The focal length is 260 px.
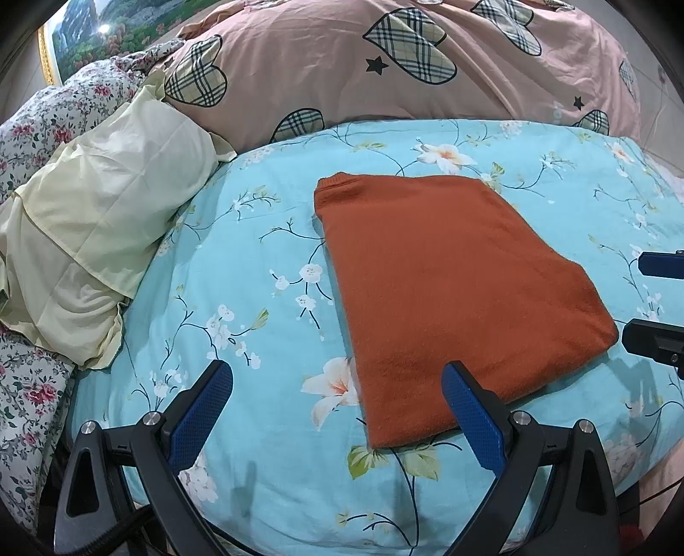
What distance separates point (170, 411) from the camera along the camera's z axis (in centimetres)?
7.1

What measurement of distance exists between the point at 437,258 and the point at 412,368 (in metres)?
0.110

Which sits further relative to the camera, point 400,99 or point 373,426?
point 400,99

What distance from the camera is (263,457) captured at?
17.2 cm

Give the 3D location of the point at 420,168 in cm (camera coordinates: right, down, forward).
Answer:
(13.7, -19.7, 38.9)

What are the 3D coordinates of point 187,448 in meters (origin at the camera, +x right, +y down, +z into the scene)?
(-0.051, 0.055, 0.067)

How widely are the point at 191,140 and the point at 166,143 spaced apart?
7.8 cm

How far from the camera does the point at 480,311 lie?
0.188m

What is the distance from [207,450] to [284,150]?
1.762 feet

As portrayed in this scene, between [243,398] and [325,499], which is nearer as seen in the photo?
[325,499]

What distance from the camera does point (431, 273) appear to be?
0.729 ft

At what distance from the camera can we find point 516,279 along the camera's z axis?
0.199 m

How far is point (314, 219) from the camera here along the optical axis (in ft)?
1.178

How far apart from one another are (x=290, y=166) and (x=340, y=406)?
1.395 ft

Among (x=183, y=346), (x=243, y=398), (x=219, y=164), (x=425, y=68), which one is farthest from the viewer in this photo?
(x=219, y=164)

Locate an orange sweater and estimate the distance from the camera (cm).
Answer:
(440, 291), 20.8 cm

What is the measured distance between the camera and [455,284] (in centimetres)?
21.0

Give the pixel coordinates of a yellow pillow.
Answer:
(98, 223)

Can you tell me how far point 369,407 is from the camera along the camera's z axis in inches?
6.80
